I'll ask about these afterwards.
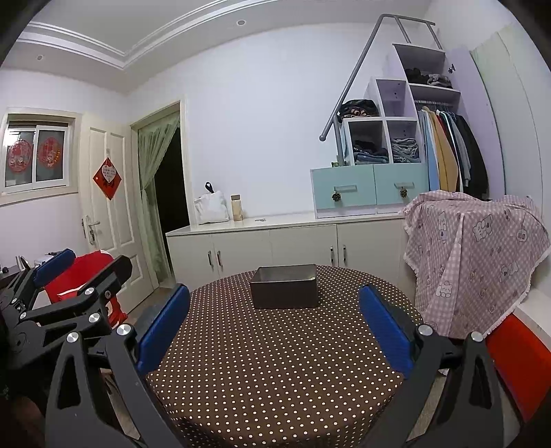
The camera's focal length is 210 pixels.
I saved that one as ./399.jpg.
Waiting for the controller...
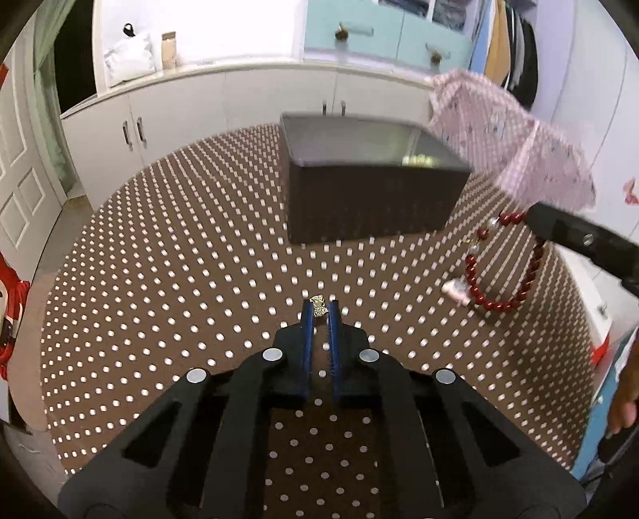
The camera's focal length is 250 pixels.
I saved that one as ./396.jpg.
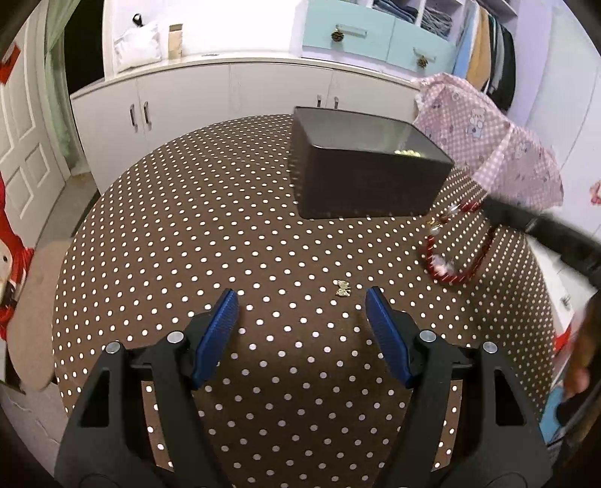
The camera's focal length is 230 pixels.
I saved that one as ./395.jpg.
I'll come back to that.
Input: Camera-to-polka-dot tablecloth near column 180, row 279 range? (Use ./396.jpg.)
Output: Roughly 15 cm.
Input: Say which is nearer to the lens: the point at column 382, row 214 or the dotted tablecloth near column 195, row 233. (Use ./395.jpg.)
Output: It looks like the dotted tablecloth near column 195, row 233 is nearer.
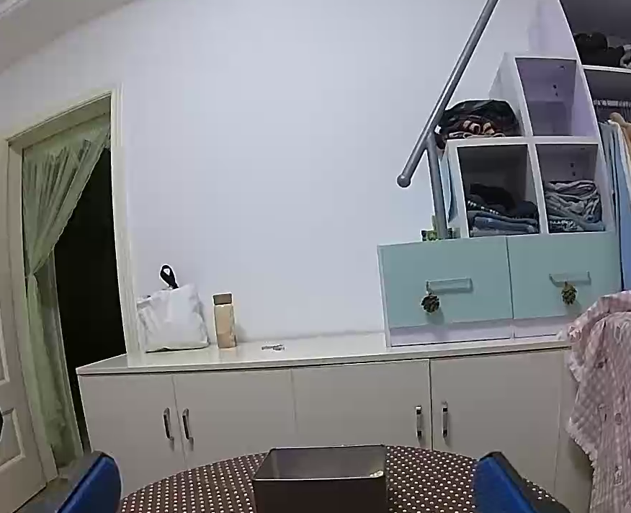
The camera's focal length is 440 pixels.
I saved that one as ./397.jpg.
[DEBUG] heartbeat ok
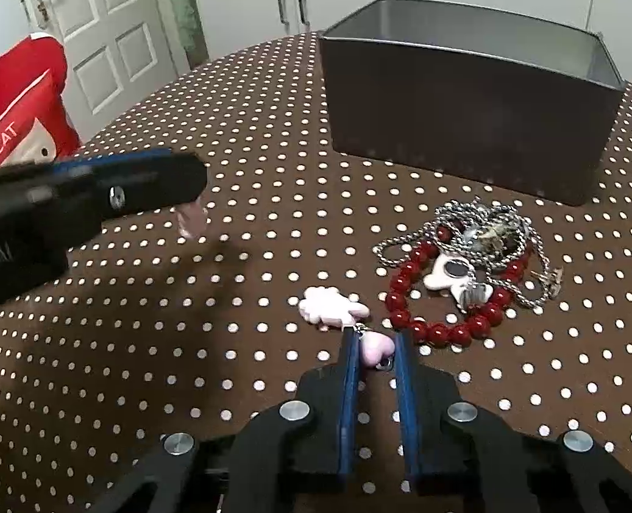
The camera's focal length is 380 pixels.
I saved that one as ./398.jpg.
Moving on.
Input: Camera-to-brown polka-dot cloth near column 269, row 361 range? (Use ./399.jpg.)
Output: Roughly 28 cm.
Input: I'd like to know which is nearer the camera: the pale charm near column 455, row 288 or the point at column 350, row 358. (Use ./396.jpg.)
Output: The point at column 350, row 358 is closest.
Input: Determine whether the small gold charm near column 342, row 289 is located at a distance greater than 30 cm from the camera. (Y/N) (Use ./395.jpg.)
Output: N
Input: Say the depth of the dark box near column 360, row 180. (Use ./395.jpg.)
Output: The depth is 17 cm.
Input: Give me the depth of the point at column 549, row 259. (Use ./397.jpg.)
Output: That's 114 cm.
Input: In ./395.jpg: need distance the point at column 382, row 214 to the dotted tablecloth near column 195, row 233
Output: Best guess: 16 cm.
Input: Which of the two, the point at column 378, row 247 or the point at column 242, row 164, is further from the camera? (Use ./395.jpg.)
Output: I'd go with the point at column 242, row 164.
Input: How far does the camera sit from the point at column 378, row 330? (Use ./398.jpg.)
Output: About 13 cm from the camera.
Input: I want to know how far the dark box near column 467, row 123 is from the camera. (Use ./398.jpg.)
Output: Approximately 15 cm.
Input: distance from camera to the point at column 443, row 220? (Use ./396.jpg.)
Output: Looks like 20 cm.
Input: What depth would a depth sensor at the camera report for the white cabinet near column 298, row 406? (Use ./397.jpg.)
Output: The depth is 117 cm.
